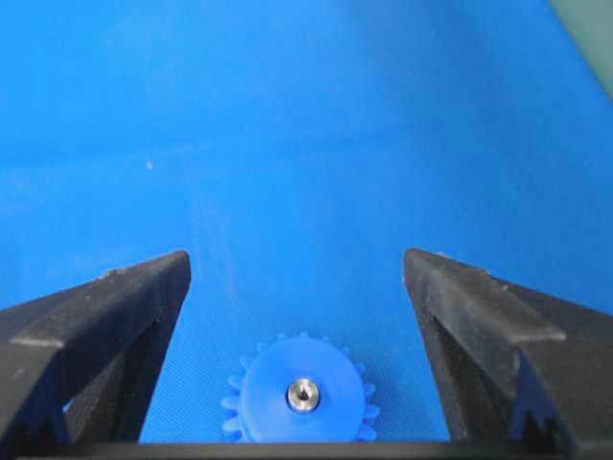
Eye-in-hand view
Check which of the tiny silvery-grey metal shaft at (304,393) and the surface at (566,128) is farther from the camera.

the surface at (566,128)

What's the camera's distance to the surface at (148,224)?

324 mm

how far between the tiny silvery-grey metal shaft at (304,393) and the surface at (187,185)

148 mm

